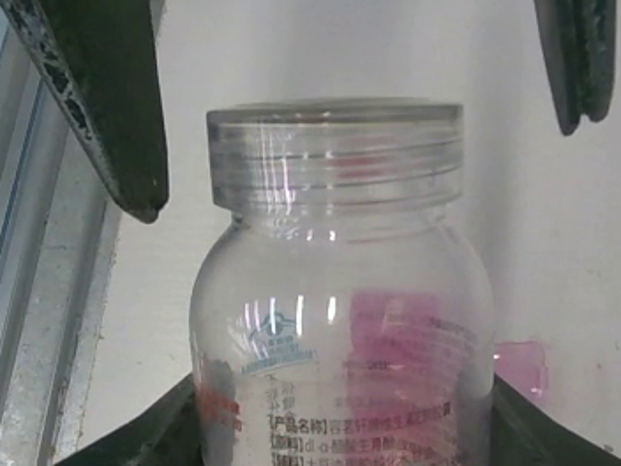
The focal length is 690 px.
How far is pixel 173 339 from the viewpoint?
1.045ft

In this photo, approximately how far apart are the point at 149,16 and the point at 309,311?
8.3 cm

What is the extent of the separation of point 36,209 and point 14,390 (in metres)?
0.093

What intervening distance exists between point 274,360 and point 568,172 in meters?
0.264

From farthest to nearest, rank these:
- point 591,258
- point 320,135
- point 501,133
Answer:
point 501,133
point 591,258
point 320,135

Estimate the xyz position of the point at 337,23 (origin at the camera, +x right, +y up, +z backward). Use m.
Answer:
(0.015, 0.109, -0.373)

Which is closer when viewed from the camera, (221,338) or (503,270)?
(221,338)

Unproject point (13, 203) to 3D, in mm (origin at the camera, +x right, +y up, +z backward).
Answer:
(-151, 14, -363)

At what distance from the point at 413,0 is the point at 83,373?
25.2 cm

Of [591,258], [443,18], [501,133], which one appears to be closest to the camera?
[591,258]

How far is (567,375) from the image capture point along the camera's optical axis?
28.5 centimetres

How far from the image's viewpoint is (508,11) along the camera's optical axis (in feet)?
1.184

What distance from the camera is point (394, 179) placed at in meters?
0.094

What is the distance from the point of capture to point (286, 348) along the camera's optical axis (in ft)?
0.307

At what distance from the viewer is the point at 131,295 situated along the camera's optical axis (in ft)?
1.083

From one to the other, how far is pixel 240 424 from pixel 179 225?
251 millimetres

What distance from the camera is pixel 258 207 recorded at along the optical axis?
3.84 inches

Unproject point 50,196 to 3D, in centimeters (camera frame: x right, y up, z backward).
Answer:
(-13.2, 1.7, -36.1)

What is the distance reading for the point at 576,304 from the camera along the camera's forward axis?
296 millimetres

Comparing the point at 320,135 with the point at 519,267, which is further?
the point at 519,267

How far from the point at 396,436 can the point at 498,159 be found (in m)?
0.255

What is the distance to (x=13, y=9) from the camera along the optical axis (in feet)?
0.368

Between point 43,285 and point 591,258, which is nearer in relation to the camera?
point 591,258
